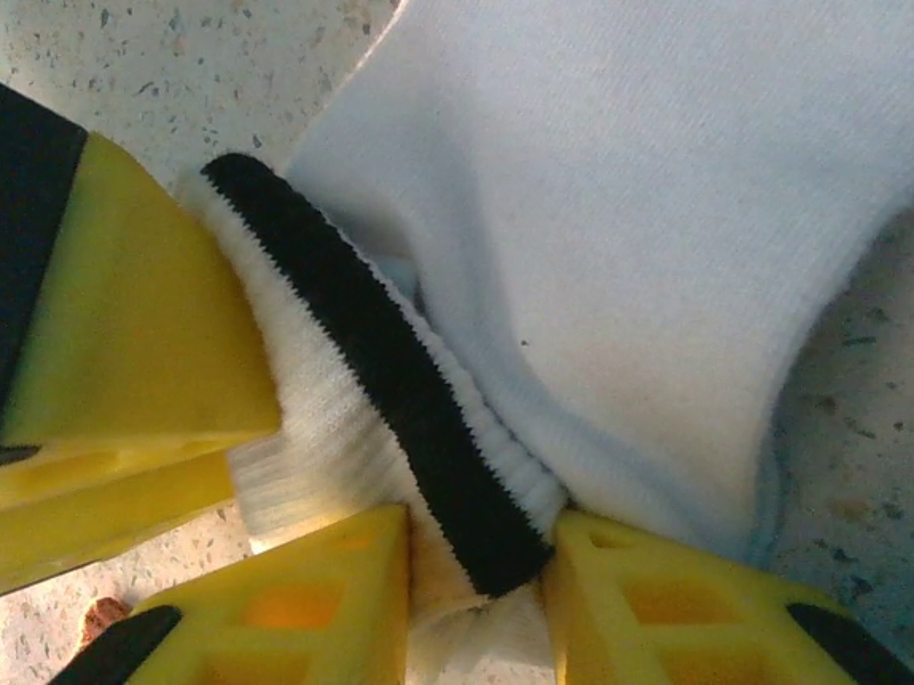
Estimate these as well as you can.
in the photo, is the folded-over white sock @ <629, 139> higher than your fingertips yes
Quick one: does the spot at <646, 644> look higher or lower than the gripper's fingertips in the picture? lower
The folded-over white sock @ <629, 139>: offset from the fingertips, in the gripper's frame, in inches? right 0.8 inches, then up 2.2 inches, then forward 0.6 inches
